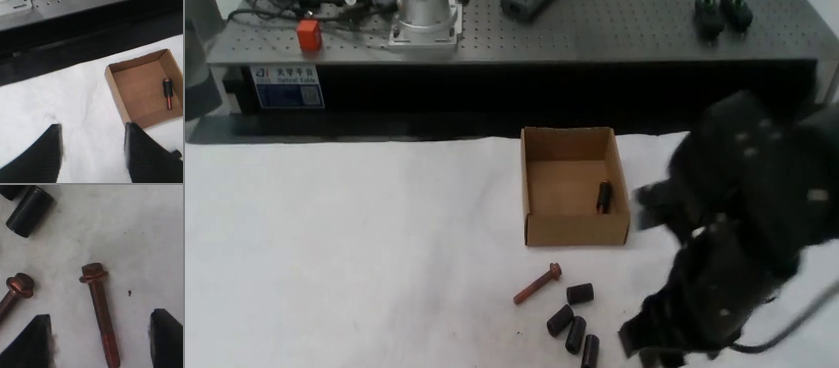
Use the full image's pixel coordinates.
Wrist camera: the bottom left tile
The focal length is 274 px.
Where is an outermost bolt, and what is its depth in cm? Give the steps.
Pixel: (97, 295)
Edge pixels: (91, 263), (105, 359)
Size in pixels = sqrt((105 - 91)**2 + (359 - 263)**2) = 97 px
Actual size ~ 7.1 cm
Depth = focal length * actual size / size in pixels = 274 * 7.1 / 97 = 20.1 cm
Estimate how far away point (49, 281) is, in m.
0.20
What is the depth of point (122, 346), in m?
0.20
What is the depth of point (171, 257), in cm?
19.3
